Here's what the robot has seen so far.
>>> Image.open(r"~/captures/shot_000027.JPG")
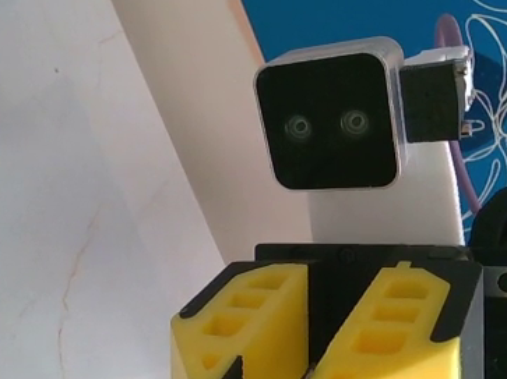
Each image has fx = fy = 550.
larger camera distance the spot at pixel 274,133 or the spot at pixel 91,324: the spot at pixel 91,324
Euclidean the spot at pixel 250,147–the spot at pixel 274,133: 498 mm
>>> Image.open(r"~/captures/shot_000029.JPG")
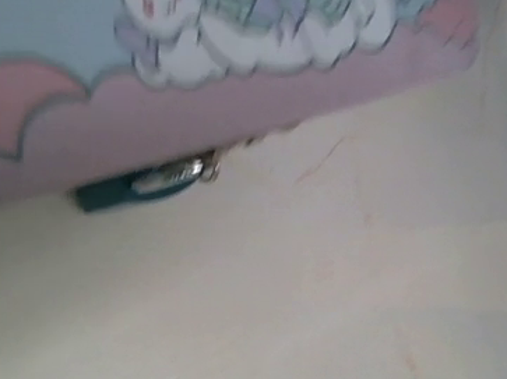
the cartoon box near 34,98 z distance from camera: 71 mm
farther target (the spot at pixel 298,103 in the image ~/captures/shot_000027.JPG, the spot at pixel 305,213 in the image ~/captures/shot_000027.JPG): the spot at pixel 305,213 in the image ~/captures/shot_000027.JPG
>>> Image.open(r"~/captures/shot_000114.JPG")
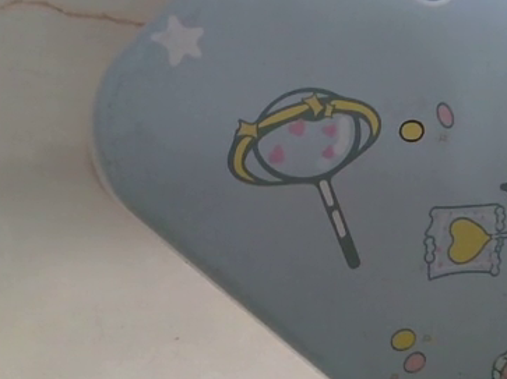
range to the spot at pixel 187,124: 79 mm
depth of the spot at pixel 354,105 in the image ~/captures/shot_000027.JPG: 164 mm
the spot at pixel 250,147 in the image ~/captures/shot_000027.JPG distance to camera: 673 mm
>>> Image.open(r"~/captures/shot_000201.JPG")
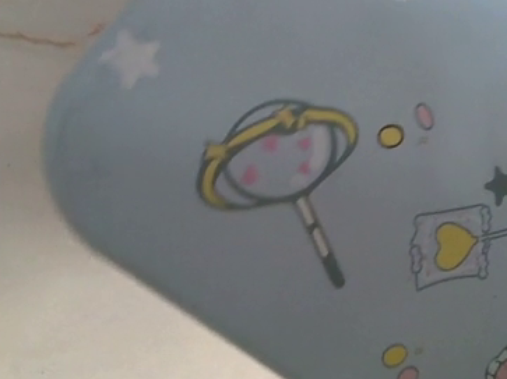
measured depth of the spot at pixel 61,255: 129 mm
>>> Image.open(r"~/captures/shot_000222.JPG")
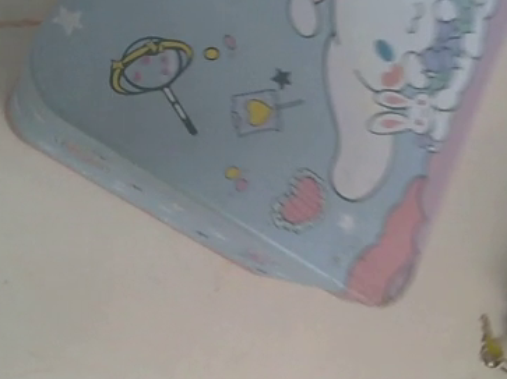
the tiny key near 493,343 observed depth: 305 mm
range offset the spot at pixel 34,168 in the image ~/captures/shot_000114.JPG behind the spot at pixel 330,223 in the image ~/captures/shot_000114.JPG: 54 mm
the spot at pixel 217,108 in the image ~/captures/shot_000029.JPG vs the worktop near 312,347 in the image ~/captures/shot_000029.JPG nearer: the spot at pixel 217,108 in the image ~/captures/shot_000029.JPG
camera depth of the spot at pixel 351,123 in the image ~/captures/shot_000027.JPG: 166 mm
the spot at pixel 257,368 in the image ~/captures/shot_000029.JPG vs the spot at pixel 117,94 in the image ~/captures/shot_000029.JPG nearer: the spot at pixel 117,94 in the image ~/captures/shot_000029.JPG
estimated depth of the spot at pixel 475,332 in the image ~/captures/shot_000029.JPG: 294 mm
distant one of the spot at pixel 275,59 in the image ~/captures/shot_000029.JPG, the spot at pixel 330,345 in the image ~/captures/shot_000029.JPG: the spot at pixel 330,345 in the image ~/captures/shot_000029.JPG
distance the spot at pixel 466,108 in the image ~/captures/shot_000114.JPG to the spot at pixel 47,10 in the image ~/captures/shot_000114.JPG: 101 mm
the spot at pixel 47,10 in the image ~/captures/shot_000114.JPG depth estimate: 134 mm
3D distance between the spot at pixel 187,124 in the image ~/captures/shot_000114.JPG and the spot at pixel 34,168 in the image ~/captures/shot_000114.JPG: 70 mm
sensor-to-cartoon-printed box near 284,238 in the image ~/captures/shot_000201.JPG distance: 88 mm
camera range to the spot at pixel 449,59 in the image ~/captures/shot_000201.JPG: 92 mm
